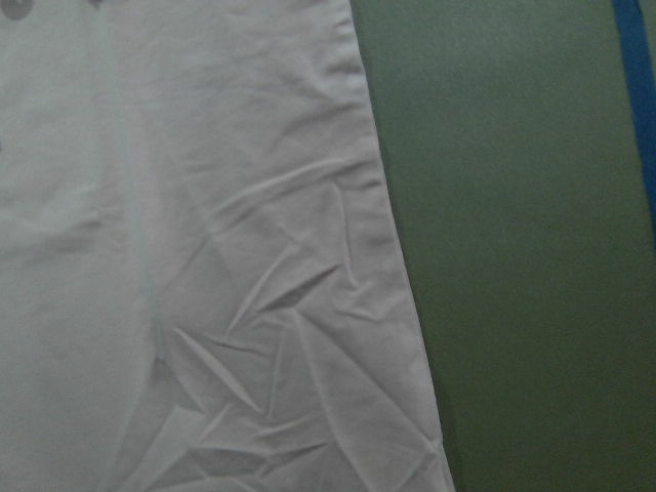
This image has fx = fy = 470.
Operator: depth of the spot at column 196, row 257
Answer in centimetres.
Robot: Around 21.3 centimetres
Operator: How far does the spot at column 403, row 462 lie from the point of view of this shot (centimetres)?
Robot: Around 18.9 centimetres
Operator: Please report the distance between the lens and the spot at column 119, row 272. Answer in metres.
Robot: Around 0.219 metres
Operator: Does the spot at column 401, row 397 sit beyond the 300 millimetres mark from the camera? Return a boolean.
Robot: False
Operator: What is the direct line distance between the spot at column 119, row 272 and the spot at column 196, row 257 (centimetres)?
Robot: Around 3.8 centimetres
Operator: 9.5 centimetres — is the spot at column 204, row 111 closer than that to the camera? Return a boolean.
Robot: False
